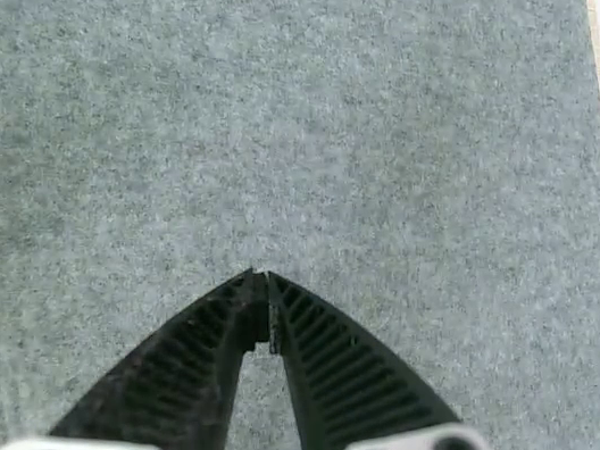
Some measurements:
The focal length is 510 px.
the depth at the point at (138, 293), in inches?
10.7 in
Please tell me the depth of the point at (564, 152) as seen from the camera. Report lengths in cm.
34.0 cm
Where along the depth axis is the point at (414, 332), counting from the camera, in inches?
12.0 in
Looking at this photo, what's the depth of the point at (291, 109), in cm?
30.1 cm
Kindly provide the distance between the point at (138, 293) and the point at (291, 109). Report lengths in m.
0.134 m
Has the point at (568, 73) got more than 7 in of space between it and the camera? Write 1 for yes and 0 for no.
1
